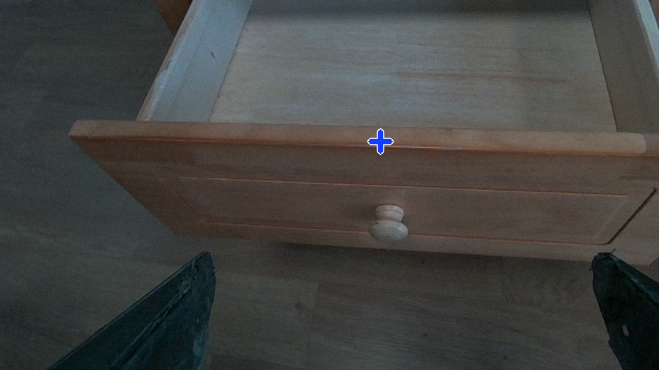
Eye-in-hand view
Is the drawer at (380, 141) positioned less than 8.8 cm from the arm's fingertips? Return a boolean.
False

